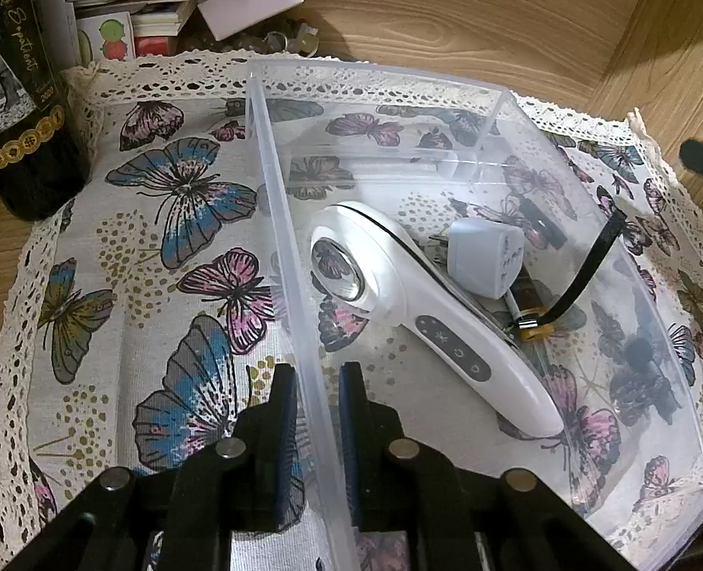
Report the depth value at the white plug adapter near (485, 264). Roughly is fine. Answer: ~0.18 meters.
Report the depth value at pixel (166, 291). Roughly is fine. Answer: ~0.17 meters.
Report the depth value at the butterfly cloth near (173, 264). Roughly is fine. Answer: ~0.18 meters.
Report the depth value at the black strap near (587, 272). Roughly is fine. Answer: ~0.16 meters.
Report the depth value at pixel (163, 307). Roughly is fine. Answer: ~0.16 meters.
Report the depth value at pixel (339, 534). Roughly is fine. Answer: ~0.08 meters.
